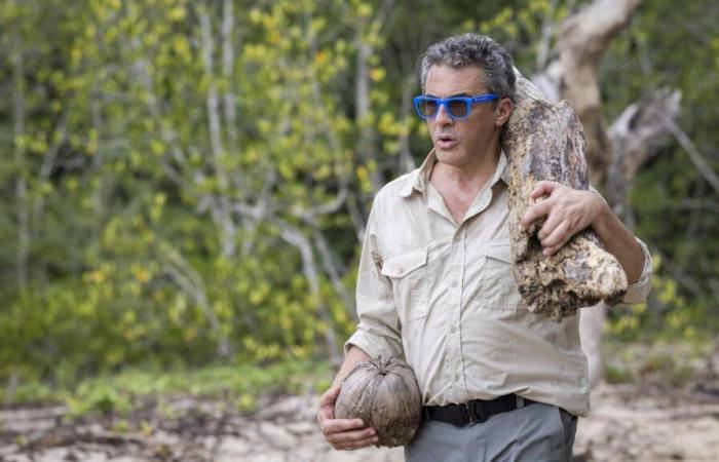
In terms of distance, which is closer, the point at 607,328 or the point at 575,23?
the point at 575,23

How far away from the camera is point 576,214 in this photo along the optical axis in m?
4.92

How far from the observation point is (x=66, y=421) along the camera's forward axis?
515 inches

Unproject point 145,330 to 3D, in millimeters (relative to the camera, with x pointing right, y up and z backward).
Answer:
(-2154, -997, -20609)

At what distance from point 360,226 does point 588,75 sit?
799 centimetres

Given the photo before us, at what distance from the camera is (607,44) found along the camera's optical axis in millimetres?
12672

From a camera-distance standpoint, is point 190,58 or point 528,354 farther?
point 190,58

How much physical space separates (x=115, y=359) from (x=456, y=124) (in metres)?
15.8

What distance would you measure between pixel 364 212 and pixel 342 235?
1.73 m

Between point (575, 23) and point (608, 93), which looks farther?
point (608, 93)

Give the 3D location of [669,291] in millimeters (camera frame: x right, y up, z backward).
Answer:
(2489, -483, -16469)

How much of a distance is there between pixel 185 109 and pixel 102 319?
2.33 meters

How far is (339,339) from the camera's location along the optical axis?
19.3 m

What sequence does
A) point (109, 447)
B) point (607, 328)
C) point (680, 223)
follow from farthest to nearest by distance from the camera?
1. point (680, 223)
2. point (607, 328)
3. point (109, 447)

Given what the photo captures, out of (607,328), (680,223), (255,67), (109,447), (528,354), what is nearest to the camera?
(528,354)

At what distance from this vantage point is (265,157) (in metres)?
18.4

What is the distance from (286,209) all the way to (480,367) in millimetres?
13432

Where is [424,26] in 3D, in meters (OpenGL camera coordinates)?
(0.84, 2.65, -26.48)

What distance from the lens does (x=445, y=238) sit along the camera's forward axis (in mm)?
5687

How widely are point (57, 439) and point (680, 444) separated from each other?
344 centimetres

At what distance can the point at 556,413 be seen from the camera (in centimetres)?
544

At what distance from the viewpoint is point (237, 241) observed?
2111cm

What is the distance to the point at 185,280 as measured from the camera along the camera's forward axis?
2034cm
